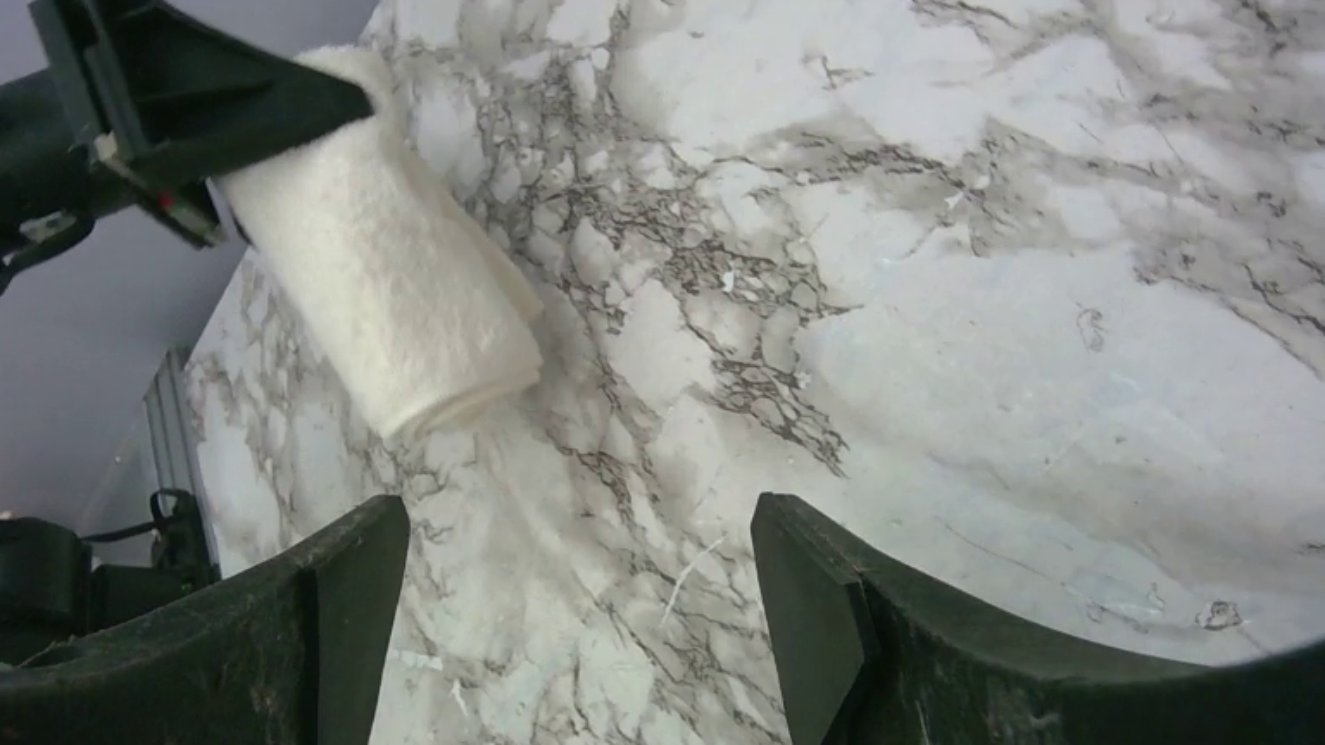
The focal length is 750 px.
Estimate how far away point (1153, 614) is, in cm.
18.4
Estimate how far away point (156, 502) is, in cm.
60.3
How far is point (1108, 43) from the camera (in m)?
0.220
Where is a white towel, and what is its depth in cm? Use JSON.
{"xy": [414, 302], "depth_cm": 27.6}
